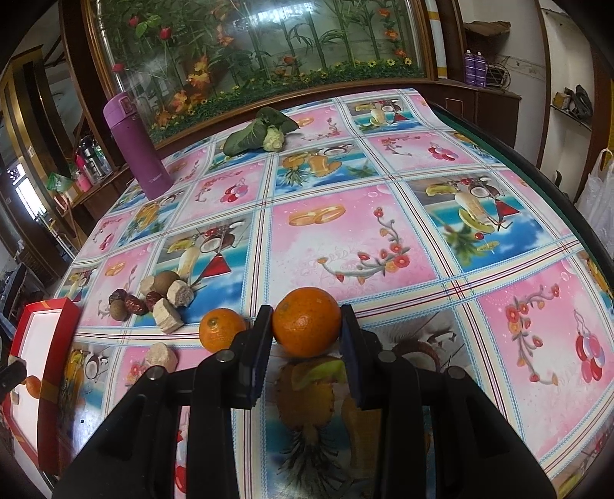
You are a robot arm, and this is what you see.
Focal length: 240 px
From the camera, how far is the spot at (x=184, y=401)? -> 0.062 m
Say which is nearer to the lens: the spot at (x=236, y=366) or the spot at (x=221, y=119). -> the spot at (x=236, y=366)
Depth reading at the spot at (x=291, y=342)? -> 0.101 m
